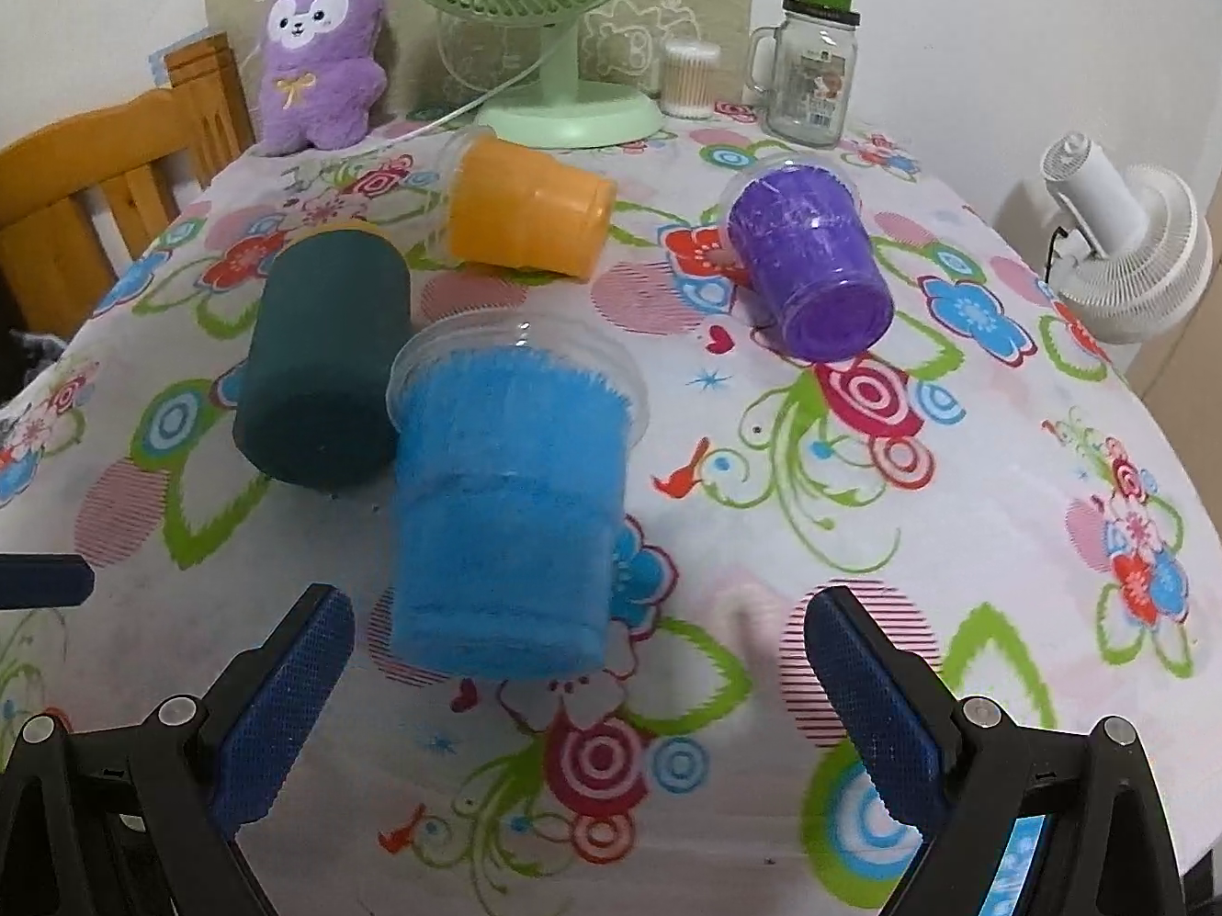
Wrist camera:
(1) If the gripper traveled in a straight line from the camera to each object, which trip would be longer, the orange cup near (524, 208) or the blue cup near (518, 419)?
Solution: the orange cup
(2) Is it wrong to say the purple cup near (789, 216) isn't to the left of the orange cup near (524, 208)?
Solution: no
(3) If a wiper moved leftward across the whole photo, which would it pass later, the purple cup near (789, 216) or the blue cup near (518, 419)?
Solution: the blue cup
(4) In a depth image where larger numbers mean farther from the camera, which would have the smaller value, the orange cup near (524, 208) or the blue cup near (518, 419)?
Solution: the blue cup
